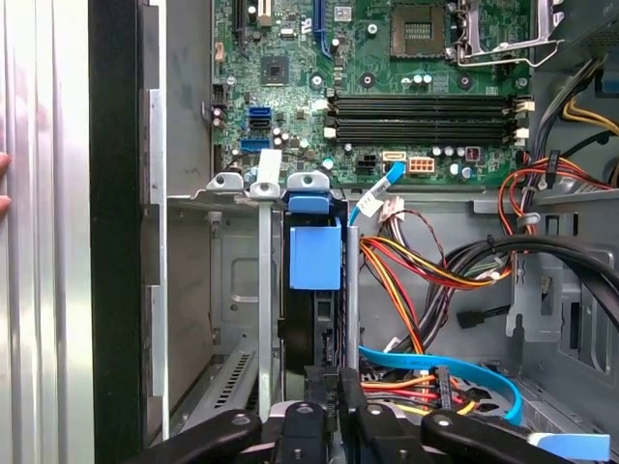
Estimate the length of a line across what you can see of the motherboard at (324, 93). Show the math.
True size ≈ 24.3 cm
Edge pixels: (212, 93), (527, 93)
Size in pixels = 527 - 212 = 315 px
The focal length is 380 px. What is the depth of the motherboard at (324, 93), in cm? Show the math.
Depth = focal length × true size / size in pixels = 380 × 24.3 / 315 = 29.3 cm
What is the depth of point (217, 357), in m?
0.307
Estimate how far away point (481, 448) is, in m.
0.094
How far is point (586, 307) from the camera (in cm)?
29.0
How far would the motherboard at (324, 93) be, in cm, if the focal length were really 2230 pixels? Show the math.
Depth = focal length × true size / size in pixels = 2230 × 24.3 / 315 = 172.0 cm
